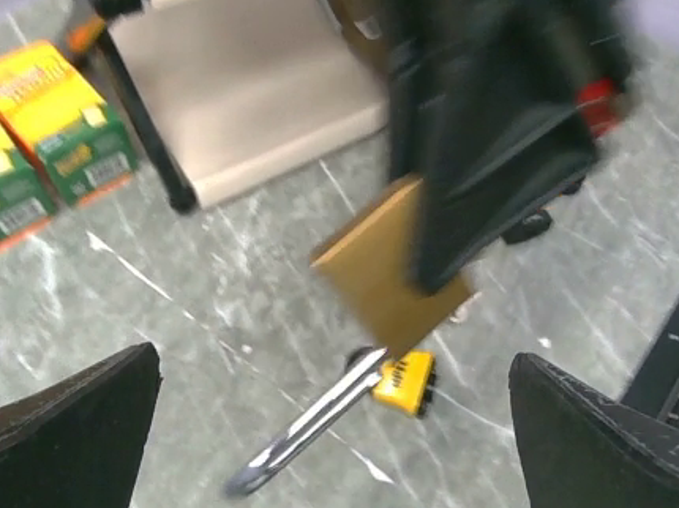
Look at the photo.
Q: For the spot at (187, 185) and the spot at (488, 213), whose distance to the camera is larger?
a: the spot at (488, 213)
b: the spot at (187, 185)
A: b
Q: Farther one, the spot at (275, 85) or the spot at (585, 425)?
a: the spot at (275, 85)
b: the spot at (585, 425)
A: a
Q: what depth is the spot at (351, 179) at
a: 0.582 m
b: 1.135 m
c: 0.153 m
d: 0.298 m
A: a
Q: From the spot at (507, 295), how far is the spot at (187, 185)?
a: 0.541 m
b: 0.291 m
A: b
